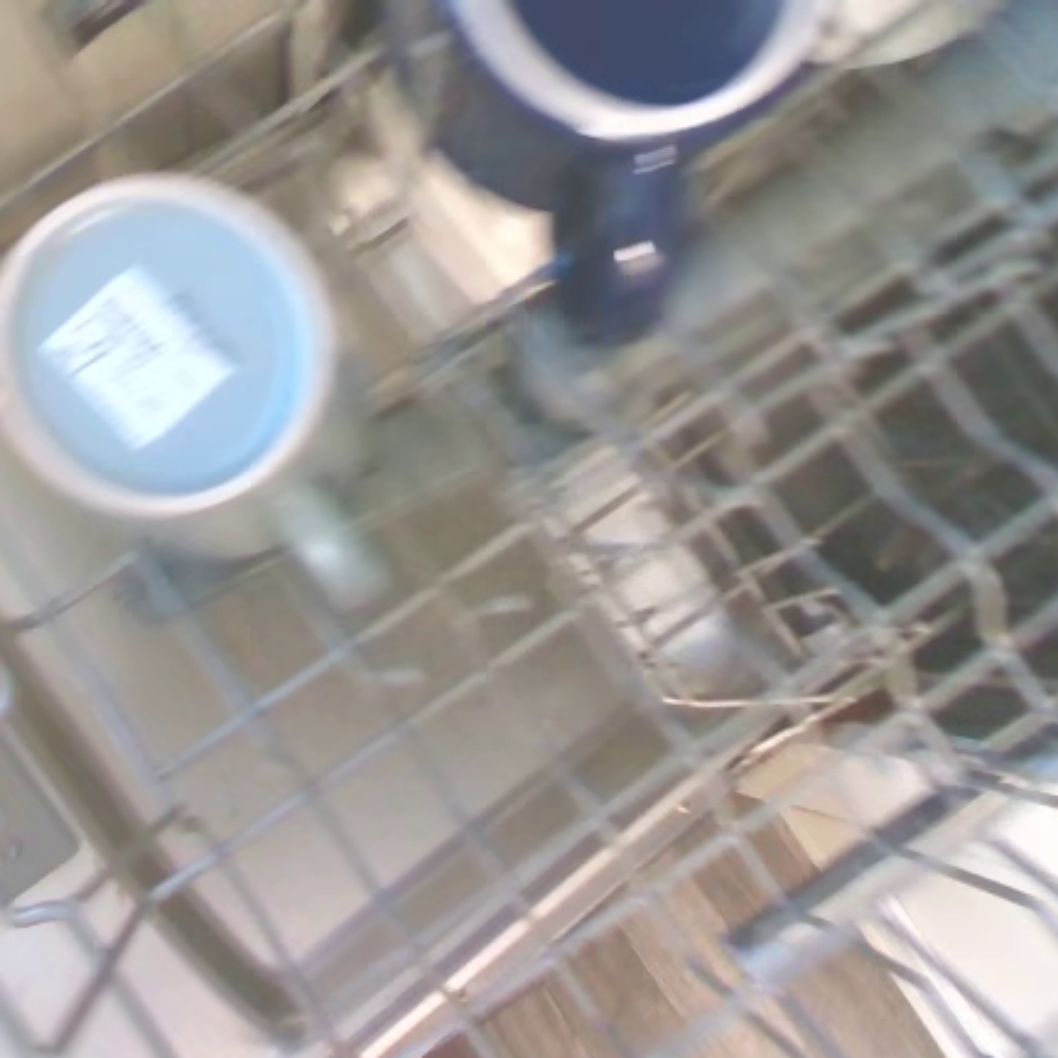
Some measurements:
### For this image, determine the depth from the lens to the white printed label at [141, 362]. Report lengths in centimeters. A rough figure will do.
33 centimeters

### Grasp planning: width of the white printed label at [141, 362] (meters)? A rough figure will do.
0.03 meters

